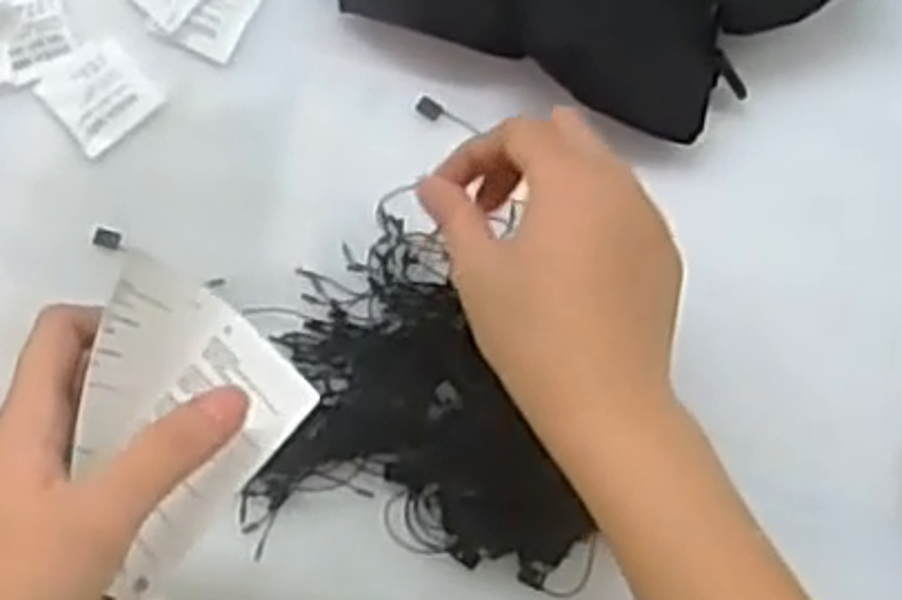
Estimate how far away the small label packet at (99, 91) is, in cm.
57.5
